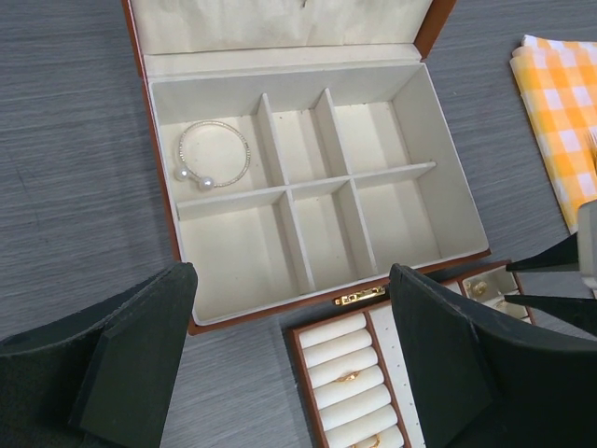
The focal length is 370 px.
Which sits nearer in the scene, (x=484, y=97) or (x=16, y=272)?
(x=16, y=272)

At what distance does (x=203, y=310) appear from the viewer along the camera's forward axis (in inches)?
10.78

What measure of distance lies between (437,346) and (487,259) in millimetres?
289

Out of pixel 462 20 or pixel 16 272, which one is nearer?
pixel 16 272

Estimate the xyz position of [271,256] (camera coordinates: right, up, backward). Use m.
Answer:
(-0.022, -0.024, -0.294)

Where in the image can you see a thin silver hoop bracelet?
[215, 154]

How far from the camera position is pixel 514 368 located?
0.065 m

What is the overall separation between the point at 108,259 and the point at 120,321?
0.205 m

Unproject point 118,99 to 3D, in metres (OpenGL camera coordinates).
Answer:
(-0.147, 0.103, -0.297)

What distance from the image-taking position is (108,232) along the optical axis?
0.271 metres

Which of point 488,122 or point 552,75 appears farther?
point 552,75

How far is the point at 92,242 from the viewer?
26.7 centimetres

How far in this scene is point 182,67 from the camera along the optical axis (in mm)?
252

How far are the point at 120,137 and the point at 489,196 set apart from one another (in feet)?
1.134

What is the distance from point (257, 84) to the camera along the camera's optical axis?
0.906 ft

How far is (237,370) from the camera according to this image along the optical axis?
0.271 m

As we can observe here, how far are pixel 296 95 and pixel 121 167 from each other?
15.1cm

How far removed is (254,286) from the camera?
0.286 metres
